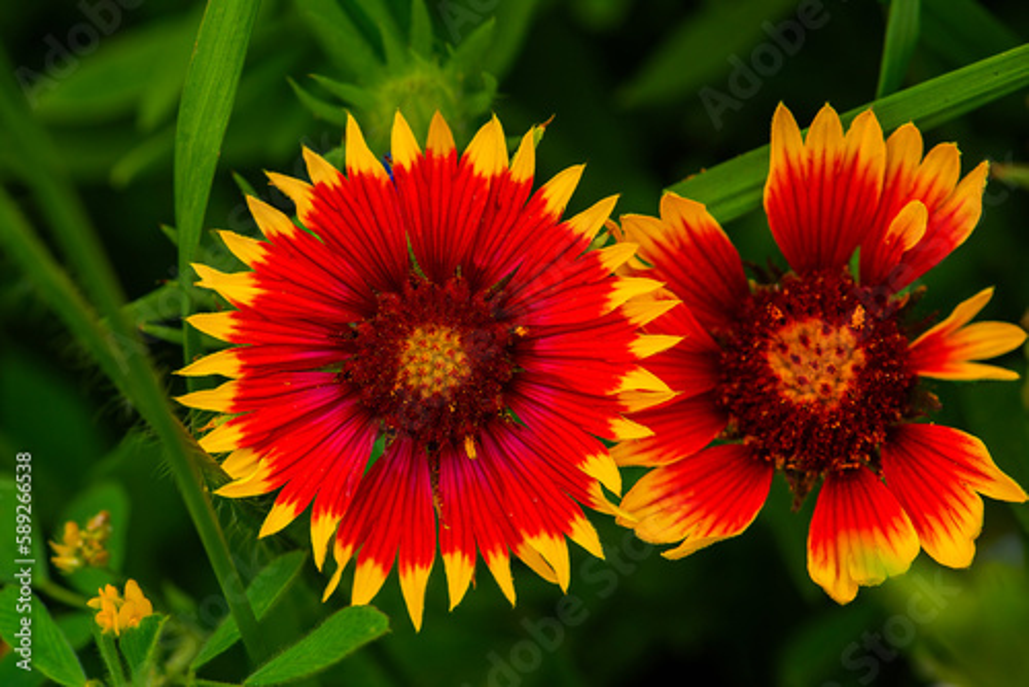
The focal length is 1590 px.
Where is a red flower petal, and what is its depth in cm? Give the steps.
Location: (392, 527)
Edge pixels: (398, 441), (414, 626)
Size in the image = √((414 − 398)² + (626 − 441)²) = 186 px
Real size ≈ 2.1 cm
Depth = focal length × real size ÷ size in the image = 1590 × 2.1 ÷ 186 = 18.0 cm
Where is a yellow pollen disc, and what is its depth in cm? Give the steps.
Location: (815, 360)
Edge pixels: (766, 352), (861, 367)
Size in the image = √((861 − 766)² + (367 − 352)²) = 96 px
Real size ≈ 1.1 cm
Depth = focal length × real size ÷ size in the image = 1590 × 1.1 ÷ 96 = 18.2 cm
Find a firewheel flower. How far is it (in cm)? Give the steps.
Location: (429, 360)
Edge pixels: (396, 118), (462, 595)
Size in the image = √((462 − 396)² + (595 − 118)²) = 482 px
Real size ≈ 5.3 cm
Depth = focal length × real size ÷ size in the image = 1590 × 5.3 ÷ 482 = 17.5 cm
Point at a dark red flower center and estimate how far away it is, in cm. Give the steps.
Location: (813, 375)
Edge pixels: (801, 498), (824, 272)
Size in the image = √((824 − 801)² + (498 − 272)²) = 227 px
Real size ≈ 2.6 cm
Depth = focal length × real size ÷ size in the image = 1590 × 2.6 ÷ 227 = 18.2 cm
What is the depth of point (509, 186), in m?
0.173
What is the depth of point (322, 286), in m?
0.178
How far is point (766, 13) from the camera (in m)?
0.230
